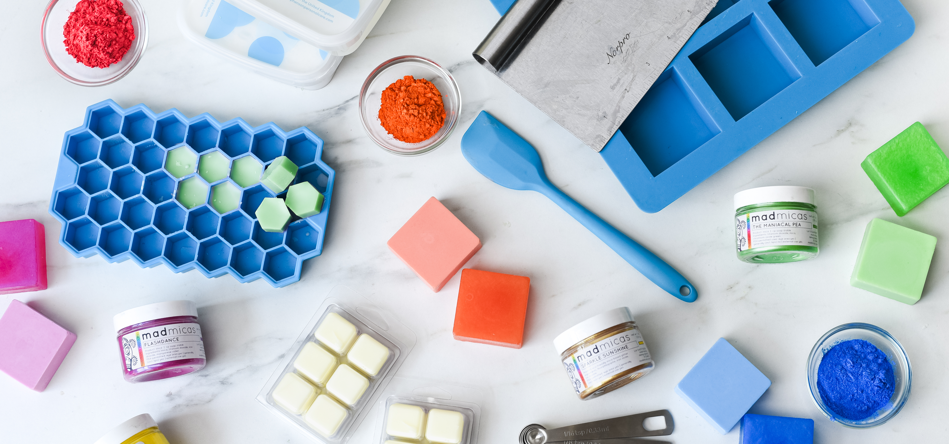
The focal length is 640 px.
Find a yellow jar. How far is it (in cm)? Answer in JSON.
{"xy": [603, 353], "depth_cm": 43.6}
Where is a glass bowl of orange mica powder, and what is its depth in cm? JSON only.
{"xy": [391, 78], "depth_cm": 50.7}
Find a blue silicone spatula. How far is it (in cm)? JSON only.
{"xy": [530, 175], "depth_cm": 48.1}
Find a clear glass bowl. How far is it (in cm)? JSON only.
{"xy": [883, 346], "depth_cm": 46.2}
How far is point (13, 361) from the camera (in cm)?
49.1
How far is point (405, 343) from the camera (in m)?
0.49
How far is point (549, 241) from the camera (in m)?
0.49
